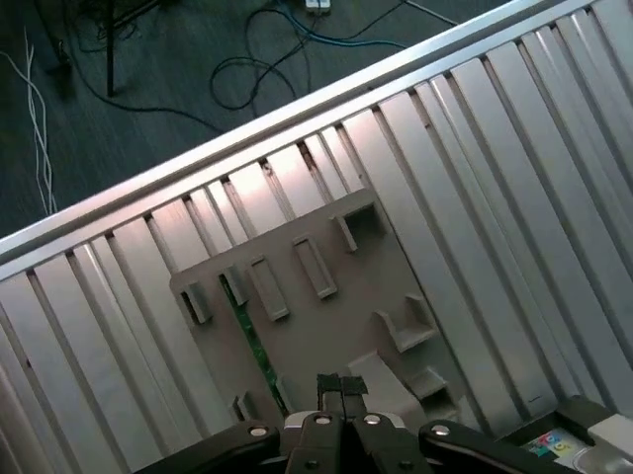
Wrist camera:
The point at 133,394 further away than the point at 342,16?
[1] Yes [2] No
2
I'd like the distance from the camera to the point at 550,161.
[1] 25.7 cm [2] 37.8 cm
2
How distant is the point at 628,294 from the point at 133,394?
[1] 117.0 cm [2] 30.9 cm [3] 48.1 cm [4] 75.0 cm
3
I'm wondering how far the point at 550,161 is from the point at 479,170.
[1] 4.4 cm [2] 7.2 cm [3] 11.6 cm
2
